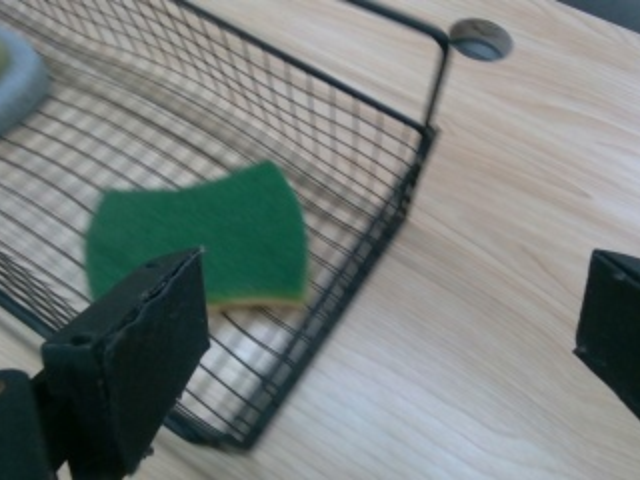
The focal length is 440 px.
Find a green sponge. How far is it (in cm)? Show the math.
Location: (235, 215)
Edge pixels: (86, 238), (304, 233)
Size in pixels = √((304 - 86)² + (238 - 233)²) = 218 px
True size ≈ 10.5 cm
Depth = focal length × true size / size in pixels = 440 × 10.5 / 218 = 21.2 cm
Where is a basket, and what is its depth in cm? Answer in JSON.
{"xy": [181, 103], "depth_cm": 27.5}
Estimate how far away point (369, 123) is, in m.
0.258
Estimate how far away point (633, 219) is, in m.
0.258
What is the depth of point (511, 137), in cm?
28.3
